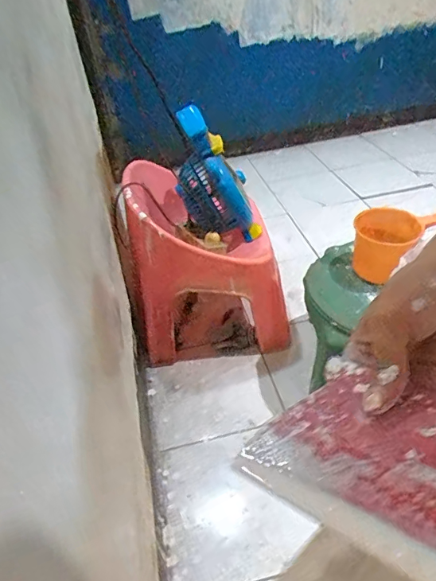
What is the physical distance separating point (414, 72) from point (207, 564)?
212.5cm

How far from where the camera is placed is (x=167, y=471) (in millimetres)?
952

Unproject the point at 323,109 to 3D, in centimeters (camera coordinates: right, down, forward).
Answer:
(48.5, -83.3, 210.9)

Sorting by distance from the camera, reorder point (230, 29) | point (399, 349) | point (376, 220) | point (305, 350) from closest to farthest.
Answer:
point (399, 349) → point (376, 220) → point (305, 350) → point (230, 29)

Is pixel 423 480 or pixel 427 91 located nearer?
pixel 423 480

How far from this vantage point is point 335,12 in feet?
6.297

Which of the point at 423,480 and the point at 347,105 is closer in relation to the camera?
the point at 423,480

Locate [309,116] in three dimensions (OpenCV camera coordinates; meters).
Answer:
(0.418, -0.791, 2.086)

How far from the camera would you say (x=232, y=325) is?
4.081 feet

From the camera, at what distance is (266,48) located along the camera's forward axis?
191.4 cm

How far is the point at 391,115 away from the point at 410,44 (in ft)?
0.971

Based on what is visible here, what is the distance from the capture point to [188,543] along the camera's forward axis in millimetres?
841

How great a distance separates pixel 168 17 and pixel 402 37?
3.364 feet

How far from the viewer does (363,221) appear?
98.5 centimetres

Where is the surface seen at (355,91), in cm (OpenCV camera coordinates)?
(61.6, -89.4, 205.5)

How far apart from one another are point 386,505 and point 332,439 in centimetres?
4.6

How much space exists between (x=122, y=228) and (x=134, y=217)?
1.47 inches

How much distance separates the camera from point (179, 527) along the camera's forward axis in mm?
864

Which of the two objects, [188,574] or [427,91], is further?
[427,91]

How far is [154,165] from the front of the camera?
116.2 cm

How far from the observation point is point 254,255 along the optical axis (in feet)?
3.465

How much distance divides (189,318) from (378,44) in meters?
1.574

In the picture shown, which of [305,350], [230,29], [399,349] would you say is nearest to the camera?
[399,349]
